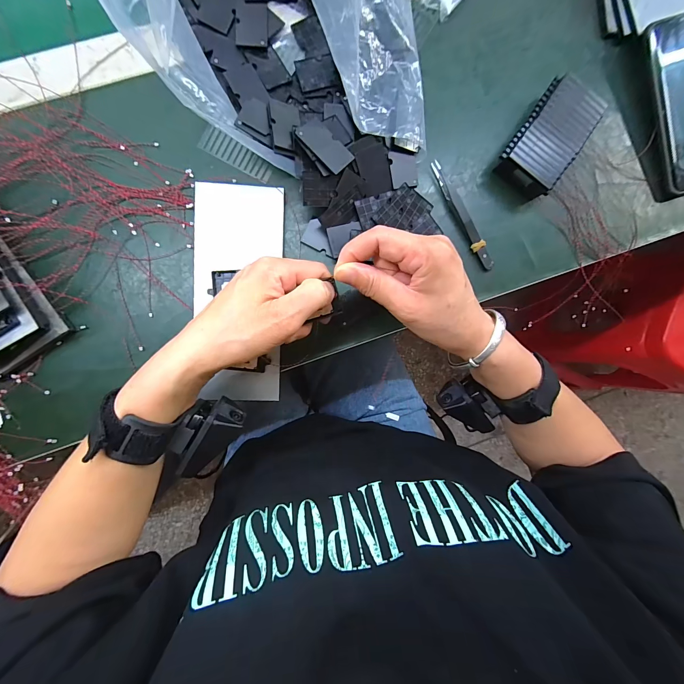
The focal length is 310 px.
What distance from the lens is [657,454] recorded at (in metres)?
1.18

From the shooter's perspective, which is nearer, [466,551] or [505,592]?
[505,592]

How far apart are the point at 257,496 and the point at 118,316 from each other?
0.692 ft

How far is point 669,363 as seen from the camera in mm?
687

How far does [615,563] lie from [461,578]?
0.10 m

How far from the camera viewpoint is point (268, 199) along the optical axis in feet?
0.96

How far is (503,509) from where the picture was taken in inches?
10.36

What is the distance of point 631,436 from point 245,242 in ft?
4.89

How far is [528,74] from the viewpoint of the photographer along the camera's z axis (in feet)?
1.04

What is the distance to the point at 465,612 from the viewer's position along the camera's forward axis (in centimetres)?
18.4

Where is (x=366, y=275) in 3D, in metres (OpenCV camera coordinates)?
(0.018, -0.049, 0.230)

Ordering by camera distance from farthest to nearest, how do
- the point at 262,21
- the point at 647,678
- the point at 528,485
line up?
the point at 262,21 → the point at 528,485 → the point at 647,678

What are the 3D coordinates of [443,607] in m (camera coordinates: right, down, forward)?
(0.061, 0.160, 0.188)

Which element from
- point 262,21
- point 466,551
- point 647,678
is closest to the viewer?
point 647,678

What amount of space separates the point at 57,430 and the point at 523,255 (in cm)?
48.1

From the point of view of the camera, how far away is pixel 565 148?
292mm

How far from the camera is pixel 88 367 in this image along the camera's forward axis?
28.9 cm

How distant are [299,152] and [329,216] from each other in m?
0.06

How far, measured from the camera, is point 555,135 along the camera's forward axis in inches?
11.45

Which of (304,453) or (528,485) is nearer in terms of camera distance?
(528,485)

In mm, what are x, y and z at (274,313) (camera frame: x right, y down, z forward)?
(-45, -19, 209)

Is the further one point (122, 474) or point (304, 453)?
point (304, 453)

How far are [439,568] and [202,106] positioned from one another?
0.39 m
